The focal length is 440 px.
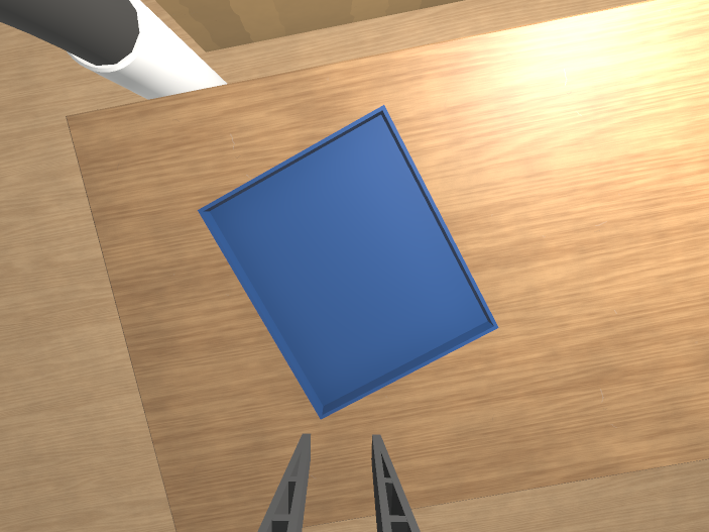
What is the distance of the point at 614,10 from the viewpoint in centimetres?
45.5

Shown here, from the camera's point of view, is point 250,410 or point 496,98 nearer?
point 496,98

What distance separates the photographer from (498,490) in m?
0.53

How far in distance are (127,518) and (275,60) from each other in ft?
4.46

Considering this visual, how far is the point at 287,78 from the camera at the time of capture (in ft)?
1.52

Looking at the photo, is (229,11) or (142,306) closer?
(142,306)

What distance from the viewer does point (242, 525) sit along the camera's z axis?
536 millimetres

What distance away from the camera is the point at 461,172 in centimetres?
47.7

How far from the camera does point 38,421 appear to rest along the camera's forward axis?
1243 millimetres

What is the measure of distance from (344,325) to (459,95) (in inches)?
11.00

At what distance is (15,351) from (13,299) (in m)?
0.15

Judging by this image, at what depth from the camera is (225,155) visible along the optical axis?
474 millimetres

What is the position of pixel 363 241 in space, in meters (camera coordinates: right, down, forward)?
(0.010, -0.027, 0.484)

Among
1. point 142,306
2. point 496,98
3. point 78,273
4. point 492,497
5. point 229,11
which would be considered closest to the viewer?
point 496,98

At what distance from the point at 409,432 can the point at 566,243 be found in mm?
281

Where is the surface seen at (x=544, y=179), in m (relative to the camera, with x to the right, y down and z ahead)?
(0.207, -0.095, 0.478)

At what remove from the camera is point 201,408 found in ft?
1.69
